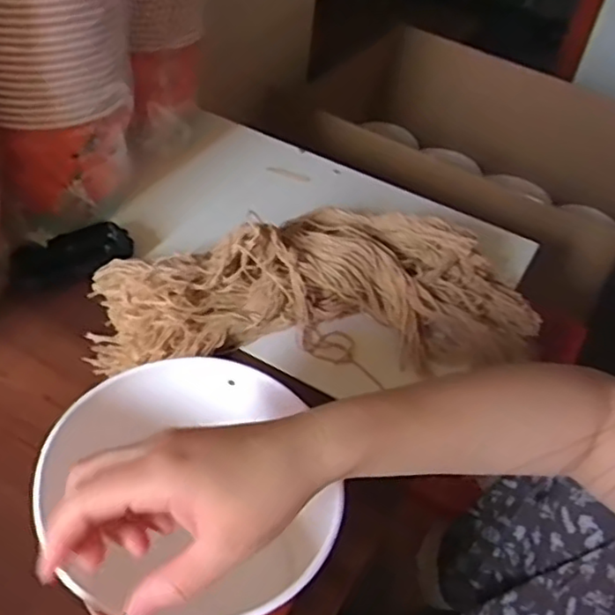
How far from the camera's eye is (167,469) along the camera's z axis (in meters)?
0.285

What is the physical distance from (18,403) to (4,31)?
304 millimetres

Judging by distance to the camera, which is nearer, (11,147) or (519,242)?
(11,147)

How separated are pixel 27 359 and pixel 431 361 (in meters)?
0.368

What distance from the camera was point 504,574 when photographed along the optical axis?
0.636m

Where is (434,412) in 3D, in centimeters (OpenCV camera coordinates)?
(6.6, 5.5, 35.0)

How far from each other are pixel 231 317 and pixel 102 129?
0.233 metres

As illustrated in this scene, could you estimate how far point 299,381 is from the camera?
0.607 m

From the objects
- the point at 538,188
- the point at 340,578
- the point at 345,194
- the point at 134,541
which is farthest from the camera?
the point at 538,188

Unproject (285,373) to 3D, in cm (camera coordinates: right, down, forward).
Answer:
(-2.0, 6.0, 61.1)

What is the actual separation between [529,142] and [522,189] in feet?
0.631

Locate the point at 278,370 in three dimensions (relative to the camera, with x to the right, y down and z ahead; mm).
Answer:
(-26, 58, 614)

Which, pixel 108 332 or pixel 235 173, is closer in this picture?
pixel 108 332

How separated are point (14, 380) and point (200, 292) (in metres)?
0.172

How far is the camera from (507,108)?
5.132 feet

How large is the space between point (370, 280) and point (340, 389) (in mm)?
113

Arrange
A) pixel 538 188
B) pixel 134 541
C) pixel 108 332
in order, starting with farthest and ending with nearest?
pixel 538 188, pixel 108 332, pixel 134 541

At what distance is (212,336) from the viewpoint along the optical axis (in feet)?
1.918

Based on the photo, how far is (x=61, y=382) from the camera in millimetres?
572

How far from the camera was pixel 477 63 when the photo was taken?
157.1cm

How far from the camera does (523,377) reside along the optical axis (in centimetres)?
39.8

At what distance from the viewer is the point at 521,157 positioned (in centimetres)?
165.7

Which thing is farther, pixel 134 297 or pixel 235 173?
pixel 235 173
